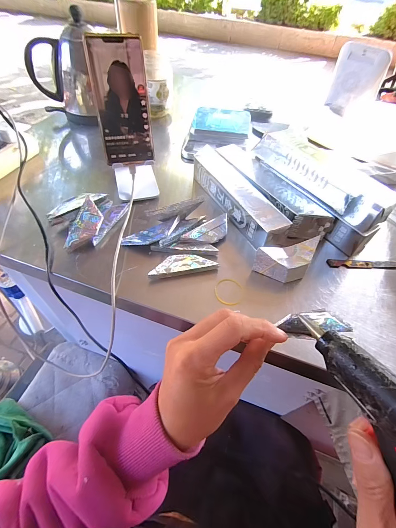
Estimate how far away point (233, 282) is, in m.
0.314
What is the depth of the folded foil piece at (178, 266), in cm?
33.2
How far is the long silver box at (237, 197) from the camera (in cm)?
39.9
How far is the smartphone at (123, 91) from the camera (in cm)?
36.5
